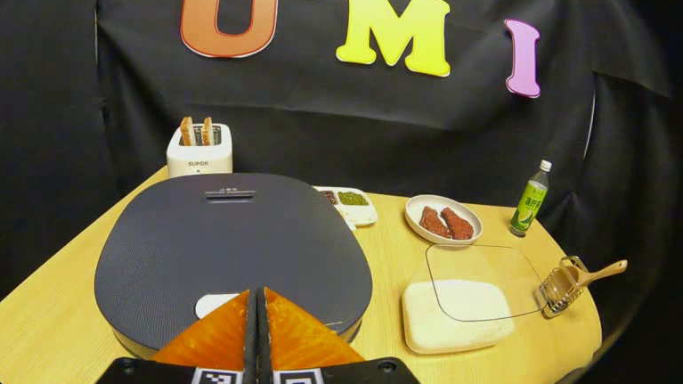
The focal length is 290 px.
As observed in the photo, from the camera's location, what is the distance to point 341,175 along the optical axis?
813 mm

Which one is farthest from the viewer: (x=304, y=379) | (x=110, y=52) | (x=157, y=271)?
(x=110, y=52)

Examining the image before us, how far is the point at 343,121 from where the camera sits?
2.419 ft

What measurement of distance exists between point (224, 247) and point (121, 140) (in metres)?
0.786

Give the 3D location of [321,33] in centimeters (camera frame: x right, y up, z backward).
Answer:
(-2.7, 45.0, -61.6)

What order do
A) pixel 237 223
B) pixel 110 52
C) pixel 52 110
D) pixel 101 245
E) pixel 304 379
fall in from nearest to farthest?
pixel 304 379, pixel 237 223, pixel 101 245, pixel 52 110, pixel 110 52

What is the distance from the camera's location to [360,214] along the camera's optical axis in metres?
0.604

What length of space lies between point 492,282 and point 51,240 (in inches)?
43.82

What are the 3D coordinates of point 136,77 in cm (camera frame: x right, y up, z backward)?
(-54.8, 36.6, -57.4)

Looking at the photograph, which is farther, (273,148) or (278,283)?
(273,148)

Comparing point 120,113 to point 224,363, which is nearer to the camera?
point 224,363

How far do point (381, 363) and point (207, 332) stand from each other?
6.9 centimetres

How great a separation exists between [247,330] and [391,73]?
0.743m

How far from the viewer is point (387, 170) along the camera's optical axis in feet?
2.693

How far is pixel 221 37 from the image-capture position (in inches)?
22.69

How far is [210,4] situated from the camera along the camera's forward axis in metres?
0.522

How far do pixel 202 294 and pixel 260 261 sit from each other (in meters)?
0.047

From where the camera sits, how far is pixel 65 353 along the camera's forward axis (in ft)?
0.497

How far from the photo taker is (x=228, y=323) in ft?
0.340

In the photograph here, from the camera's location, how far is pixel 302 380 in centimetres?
6.6

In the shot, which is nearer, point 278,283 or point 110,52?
point 278,283

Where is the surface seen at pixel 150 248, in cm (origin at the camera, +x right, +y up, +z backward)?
(-12.6, -4.7, -15.9)

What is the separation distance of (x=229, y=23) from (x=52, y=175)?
2.261 ft
